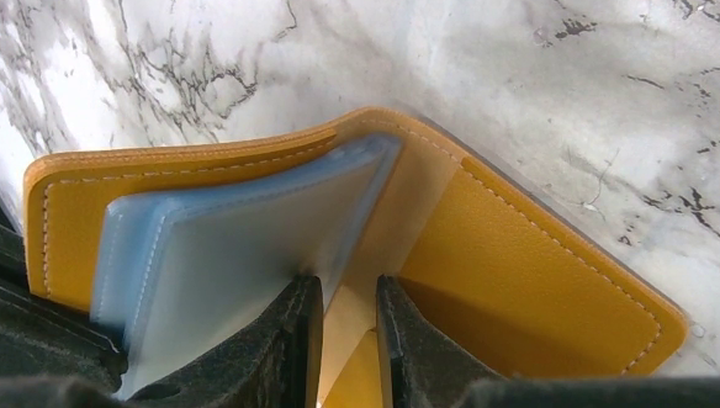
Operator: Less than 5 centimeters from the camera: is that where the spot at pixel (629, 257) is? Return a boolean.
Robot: False
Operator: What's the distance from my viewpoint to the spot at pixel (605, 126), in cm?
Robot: 10.7 centimeters
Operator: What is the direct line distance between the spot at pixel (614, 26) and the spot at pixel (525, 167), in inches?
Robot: 1.3 inches
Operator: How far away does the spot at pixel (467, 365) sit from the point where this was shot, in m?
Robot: 0.083 meters
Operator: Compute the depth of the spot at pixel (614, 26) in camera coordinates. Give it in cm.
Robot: 10.3 centimeters
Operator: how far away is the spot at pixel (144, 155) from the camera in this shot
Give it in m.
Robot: 0.091 meters
